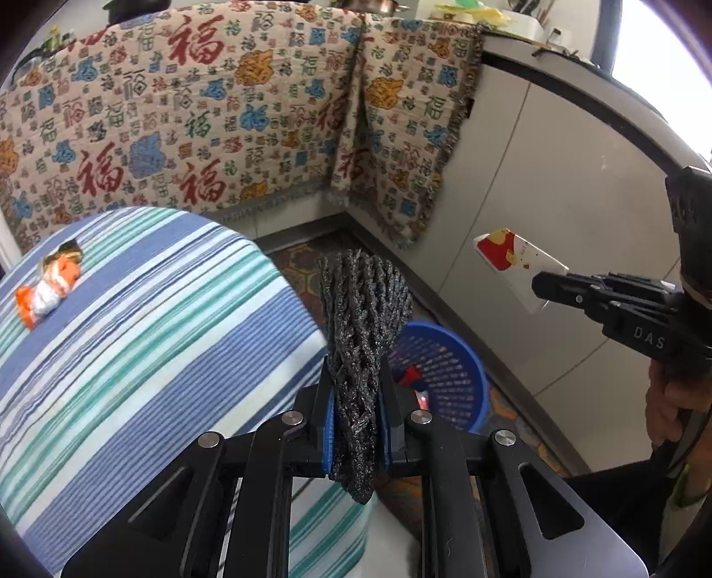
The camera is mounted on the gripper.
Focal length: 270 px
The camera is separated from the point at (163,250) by 0.263 m.
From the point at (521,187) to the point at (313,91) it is 0.532 m.
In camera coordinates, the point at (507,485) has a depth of 0.047 m.
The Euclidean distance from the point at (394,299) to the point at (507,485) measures 0.095 m.
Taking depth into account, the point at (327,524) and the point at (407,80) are 0.747 m apart.
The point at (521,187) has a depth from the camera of 0.453 m.
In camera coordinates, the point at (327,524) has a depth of 0.130 m.
